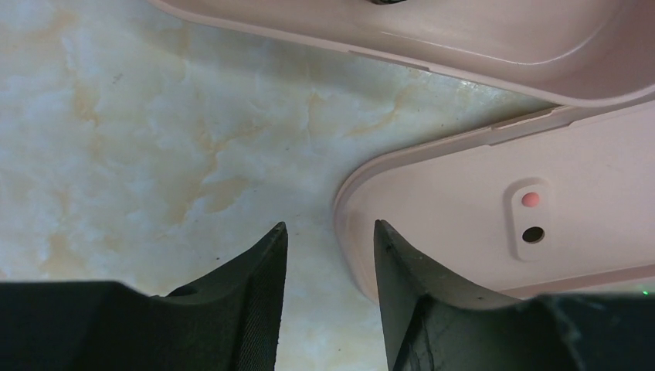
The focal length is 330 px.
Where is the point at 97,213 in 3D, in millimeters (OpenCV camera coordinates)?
(-125, 15, 175)

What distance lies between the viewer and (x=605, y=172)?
0.511 feet

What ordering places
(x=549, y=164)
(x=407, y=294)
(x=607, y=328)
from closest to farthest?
(x=607, y=328)
(x=407, y=294)
(x=549, y=164)

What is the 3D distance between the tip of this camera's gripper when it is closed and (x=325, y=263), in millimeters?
45

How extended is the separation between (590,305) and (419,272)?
0.057 m

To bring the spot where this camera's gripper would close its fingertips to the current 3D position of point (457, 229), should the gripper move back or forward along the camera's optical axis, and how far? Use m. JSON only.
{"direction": "forward", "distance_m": 0.027}

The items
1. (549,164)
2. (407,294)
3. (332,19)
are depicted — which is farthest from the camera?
(549,164)

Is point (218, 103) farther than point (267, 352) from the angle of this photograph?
Yes

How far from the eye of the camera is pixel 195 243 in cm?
18.3

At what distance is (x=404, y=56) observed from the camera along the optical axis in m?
0.137

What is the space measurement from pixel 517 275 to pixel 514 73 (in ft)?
0.357

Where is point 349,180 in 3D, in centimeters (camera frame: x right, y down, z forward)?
(0.8, -0.2, 16.5)

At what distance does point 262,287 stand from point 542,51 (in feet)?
0.472

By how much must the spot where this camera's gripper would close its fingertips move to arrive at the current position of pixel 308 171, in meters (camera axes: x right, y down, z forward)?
(-0.012, -0.026, 0.014)

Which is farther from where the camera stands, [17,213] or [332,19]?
[17,213]

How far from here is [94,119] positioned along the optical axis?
0.154 metres

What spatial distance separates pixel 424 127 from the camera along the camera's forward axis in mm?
153

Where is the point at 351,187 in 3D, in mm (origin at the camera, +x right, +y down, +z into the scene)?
(9, 1, 166)

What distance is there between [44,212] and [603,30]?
0.278 m

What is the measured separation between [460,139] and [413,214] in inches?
1.74

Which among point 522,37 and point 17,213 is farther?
point 17,213

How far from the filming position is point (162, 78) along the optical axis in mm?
145

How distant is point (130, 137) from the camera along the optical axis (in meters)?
0.157

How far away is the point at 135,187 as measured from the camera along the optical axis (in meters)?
0.168

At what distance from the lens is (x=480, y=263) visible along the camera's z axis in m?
0.183

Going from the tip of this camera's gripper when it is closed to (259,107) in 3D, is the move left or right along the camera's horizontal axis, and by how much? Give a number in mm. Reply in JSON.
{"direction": "left", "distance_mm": 33}

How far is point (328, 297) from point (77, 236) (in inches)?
5.68
